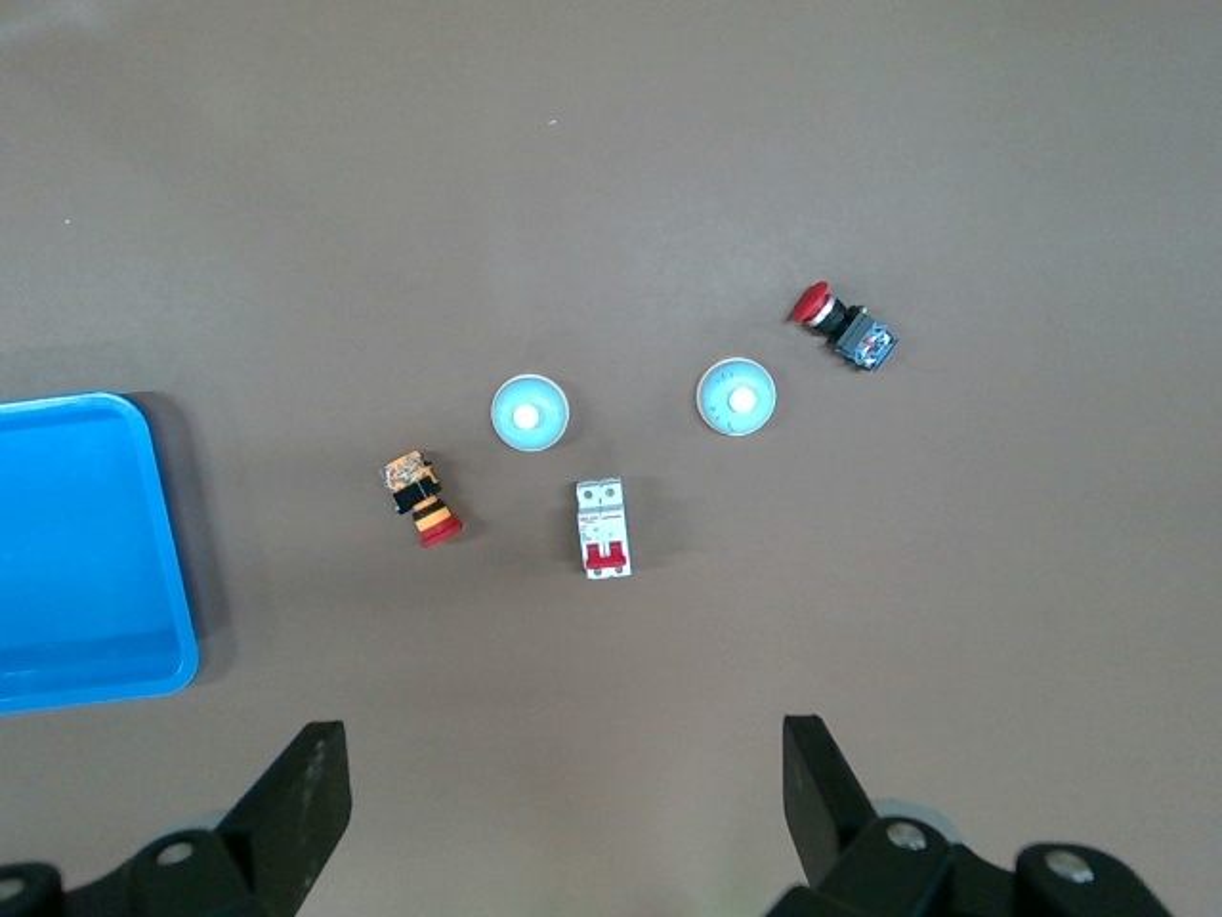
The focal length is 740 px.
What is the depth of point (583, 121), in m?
0.583
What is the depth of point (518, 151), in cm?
58.7
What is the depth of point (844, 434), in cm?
62.1
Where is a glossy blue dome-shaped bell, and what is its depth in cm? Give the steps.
Pixel: (736, 392)
Edge pixels: (697, 396), (776, 396)
Apparent size = 776 − 697 = 79 px
True size ≈ 6.2 cm
Distance from the camera = focal length × true size / apparent size = 740 × 6.2 / 79 = 58.1 cm
